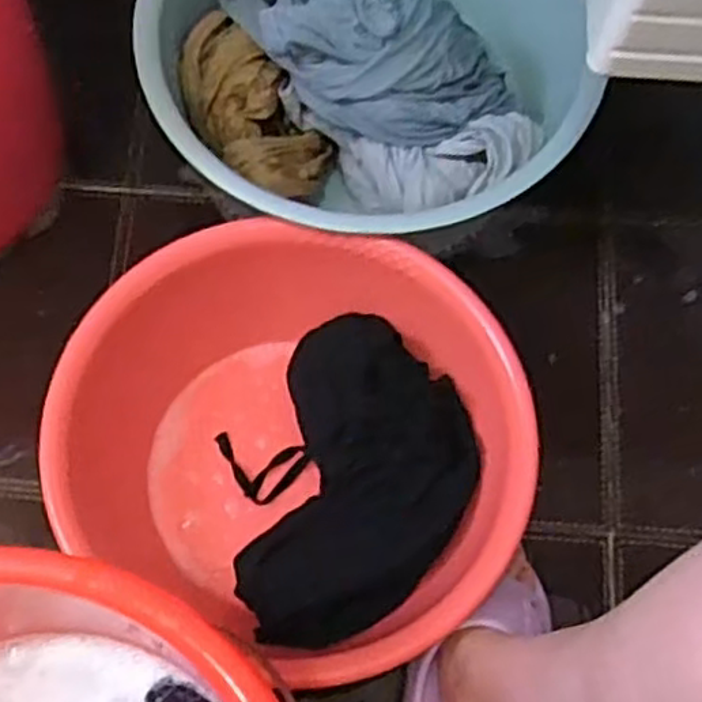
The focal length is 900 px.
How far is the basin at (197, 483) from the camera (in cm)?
71.8
